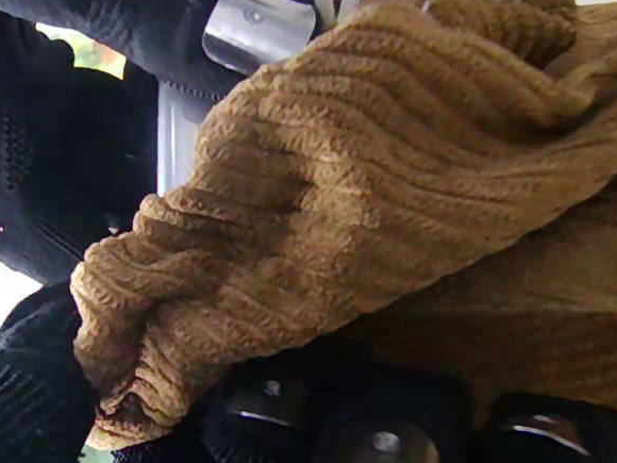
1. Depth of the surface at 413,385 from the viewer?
about 101 mm
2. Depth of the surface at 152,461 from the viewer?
about 109 mm
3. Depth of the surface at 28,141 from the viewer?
about 133 mm
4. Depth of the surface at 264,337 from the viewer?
about 100 mm
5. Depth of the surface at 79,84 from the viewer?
about 154 mm
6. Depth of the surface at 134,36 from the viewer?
about 90 mm
